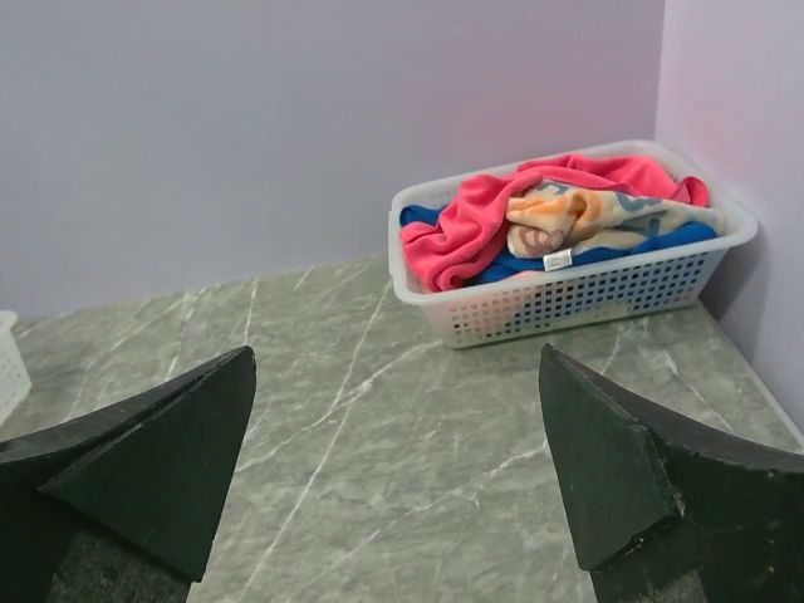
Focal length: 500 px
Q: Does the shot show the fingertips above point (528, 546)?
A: Yes.
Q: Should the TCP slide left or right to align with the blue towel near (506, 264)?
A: I'm going with right.
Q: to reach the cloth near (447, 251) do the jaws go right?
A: Yes.
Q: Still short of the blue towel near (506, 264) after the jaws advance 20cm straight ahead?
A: Yes.
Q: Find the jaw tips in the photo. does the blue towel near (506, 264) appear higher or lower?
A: In the photo, the blue towel near (506, 264) appears higher than the jaw tips.
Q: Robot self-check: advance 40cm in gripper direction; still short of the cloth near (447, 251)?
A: No.
